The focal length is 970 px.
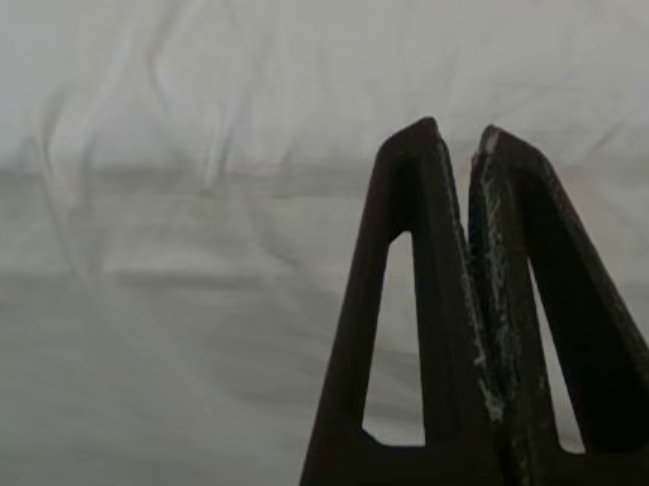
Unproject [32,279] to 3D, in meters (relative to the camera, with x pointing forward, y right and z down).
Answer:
(0.432, -0.126, 0.016)

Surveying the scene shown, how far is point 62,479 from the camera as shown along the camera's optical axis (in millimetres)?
494

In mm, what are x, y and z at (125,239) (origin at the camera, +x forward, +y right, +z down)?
(416, -83, -2)

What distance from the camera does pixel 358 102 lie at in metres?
0.392

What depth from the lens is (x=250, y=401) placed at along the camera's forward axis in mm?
459

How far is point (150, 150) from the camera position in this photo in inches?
15.75

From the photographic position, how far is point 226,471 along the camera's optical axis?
1.572 ft

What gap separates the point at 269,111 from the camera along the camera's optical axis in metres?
0.395

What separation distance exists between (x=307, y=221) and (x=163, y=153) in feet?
0.211

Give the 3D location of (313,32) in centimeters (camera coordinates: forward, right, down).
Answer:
(41.3, -0.5, -9.0)

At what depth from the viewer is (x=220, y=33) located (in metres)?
0.420

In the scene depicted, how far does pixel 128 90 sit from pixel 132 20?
4.1 cm

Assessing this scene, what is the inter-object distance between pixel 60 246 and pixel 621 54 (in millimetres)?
247

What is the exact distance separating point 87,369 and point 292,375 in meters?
0.093

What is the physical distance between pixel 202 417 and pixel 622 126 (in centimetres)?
23.3

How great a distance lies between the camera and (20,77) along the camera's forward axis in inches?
16.38

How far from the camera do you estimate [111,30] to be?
1.397 feet
